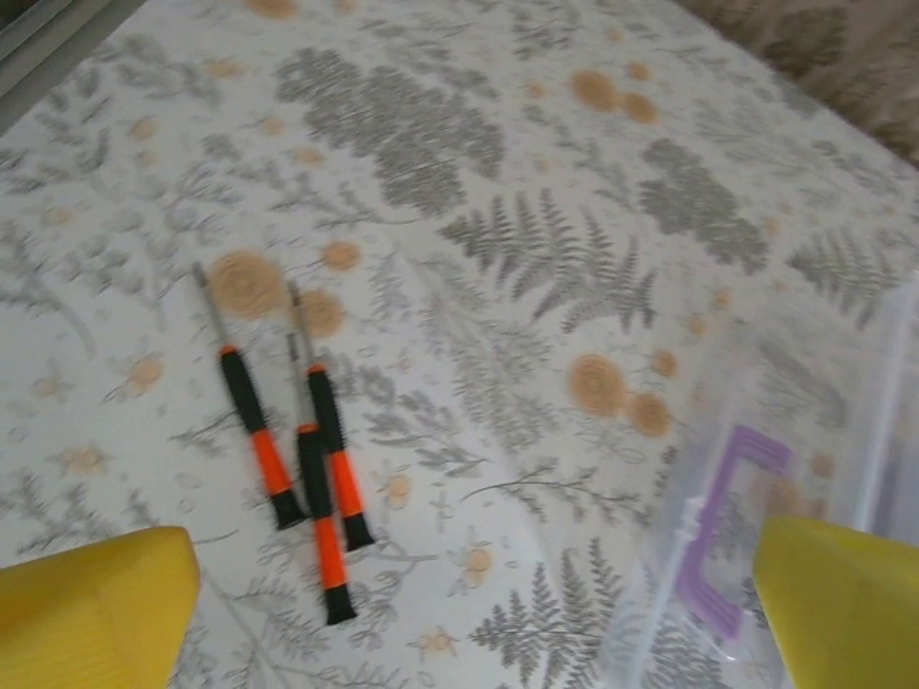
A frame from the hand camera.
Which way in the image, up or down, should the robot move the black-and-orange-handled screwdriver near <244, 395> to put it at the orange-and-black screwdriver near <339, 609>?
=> Down.
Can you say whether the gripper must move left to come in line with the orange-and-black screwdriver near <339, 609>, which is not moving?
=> Yes.
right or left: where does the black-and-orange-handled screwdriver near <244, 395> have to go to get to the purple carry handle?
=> Right.
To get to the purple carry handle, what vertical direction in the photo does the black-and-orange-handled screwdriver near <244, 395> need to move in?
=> Down.
